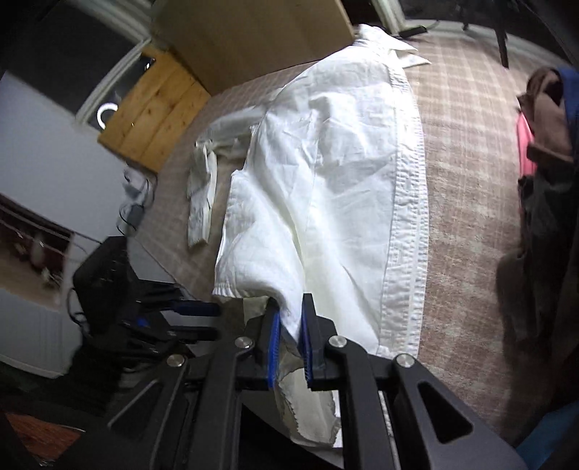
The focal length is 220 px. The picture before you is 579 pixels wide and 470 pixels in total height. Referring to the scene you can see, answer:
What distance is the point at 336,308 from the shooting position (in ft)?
0.51

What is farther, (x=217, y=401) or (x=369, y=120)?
(x=369, y=120)

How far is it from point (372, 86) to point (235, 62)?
0.47 meters

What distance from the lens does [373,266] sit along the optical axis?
15.9 cm

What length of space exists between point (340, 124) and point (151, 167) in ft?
2.06

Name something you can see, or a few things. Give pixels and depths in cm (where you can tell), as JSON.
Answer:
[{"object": "pale wooden crate", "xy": [152, 112], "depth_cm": 51.3}, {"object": "table", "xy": [467, 174]}, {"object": "crumpled white cotton shirt", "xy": [326, 188], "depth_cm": 20.2}]

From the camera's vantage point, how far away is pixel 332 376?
0.225ft

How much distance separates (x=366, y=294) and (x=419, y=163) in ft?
0.42

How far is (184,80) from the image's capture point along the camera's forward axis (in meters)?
0.54

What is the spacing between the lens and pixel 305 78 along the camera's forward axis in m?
0.26

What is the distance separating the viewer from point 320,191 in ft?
0.67

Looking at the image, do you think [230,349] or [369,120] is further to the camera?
[369,120]

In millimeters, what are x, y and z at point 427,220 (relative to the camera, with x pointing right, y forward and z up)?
(112, 155, 18)

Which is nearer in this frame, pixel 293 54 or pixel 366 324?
pixel 366 324

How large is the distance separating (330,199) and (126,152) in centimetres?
65.7

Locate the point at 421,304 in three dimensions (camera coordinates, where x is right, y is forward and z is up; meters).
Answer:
(0.097, 0.137, -0.045)

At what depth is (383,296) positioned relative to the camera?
0.488 feet

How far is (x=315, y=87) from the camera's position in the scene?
25.2 centimetres
